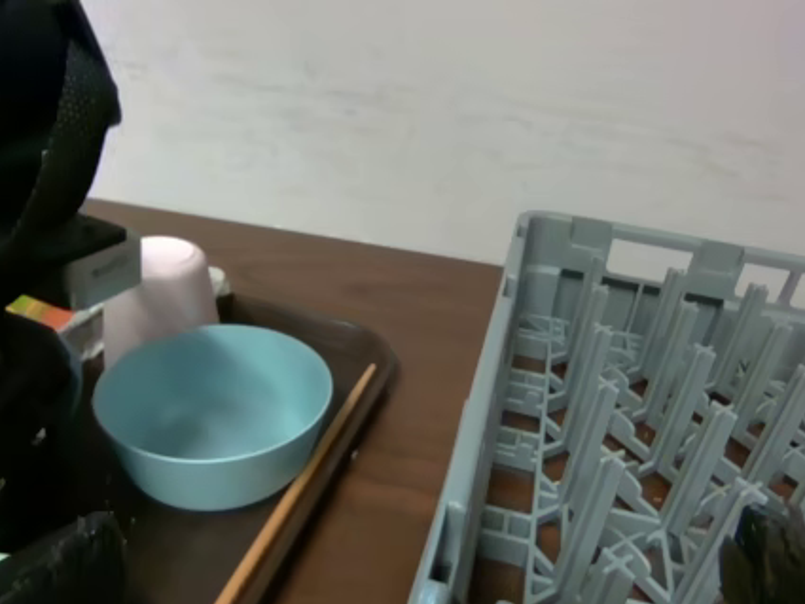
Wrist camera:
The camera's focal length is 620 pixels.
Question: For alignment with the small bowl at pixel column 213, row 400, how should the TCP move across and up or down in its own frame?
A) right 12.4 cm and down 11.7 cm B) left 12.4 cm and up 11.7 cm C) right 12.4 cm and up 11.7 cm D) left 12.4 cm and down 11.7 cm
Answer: D

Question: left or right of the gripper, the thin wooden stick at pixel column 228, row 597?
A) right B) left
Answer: B

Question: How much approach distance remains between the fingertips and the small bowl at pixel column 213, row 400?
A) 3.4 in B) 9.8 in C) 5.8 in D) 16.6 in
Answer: B

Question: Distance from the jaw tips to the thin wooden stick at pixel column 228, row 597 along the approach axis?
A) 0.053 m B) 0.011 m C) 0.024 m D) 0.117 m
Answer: D

